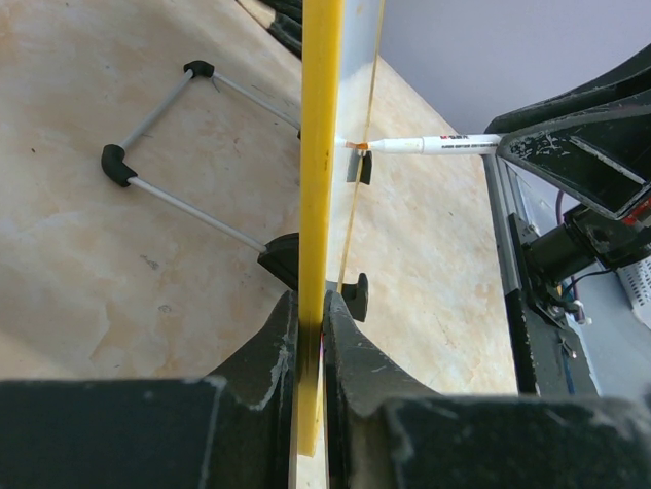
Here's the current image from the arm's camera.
[INFO] 3D dist the spot at (570, 141) to the desk at (22, 204): 27 centimetres
[INFO] the spot at (451, 65) distance to camera: 77 centimetres
[INFO] front-most of the desk at (22, 204), the spot at (451, 143): the desk at (22, 204)
[INFO] 3D distance between the spot at (451, 65) and the spot at (591, 231): 39 centimetres
[INFO] depth reading for the spot at (410, 333): 33 centimetres
[INFO] viewer distance to the spot at (570, 141): 23 centimetres
